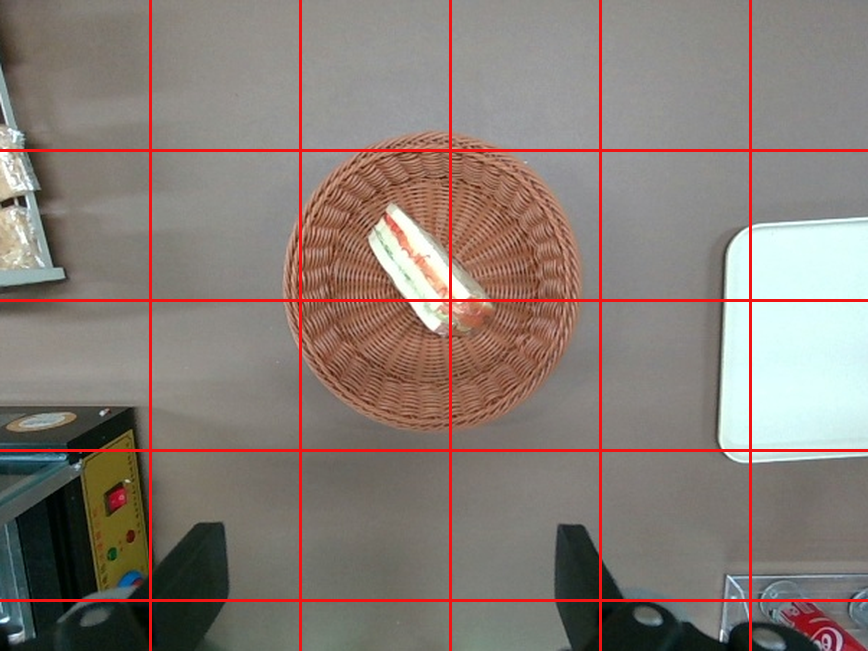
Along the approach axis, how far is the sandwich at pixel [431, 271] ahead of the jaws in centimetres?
About 35 cm along the axis.

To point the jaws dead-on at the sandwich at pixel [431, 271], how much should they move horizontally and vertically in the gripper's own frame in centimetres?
The offset is 1 cm right and 7 cm up.

